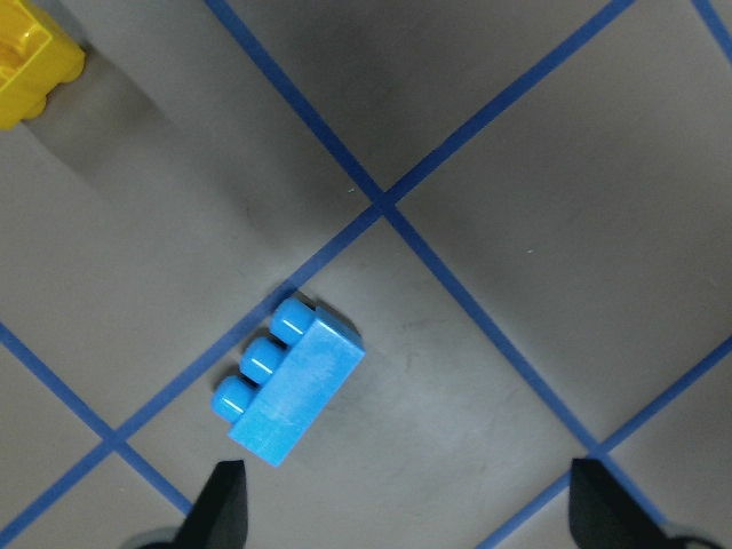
> Checking: how far is point (224, 249) from my camera right now? Reply in plain English.
Maybe 0.337 m.
> Compare the depth of point (643, 518) and point (137, 454); which is closer to the camera? Reply in plain English.
Point (643, 518) sits closer.
> Along the viewing direction, how far away is point (667, 81)? Reply in plain English.
It's about 0.342 m away.
> Give me the range from the camera to point (523, 21). Reply in plain English.
Maybe 0.329 m.
> In this picture, how far from the camera is point (23, 355)? Reply in plain English.
That's 0.336 m.
